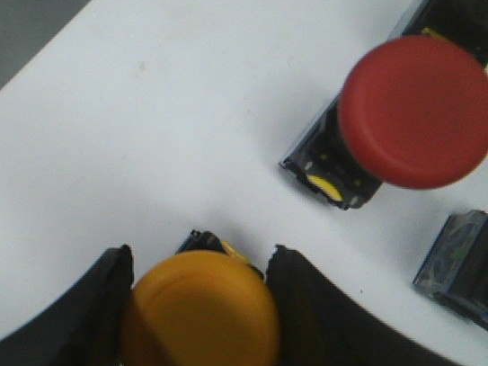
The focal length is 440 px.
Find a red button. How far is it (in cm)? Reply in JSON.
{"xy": [412, 105], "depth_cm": 10.8}
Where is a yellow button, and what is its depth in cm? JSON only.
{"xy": [201, 339], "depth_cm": 10.1}
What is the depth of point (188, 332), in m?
0.101
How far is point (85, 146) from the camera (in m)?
0.182
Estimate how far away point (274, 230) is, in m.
0.180
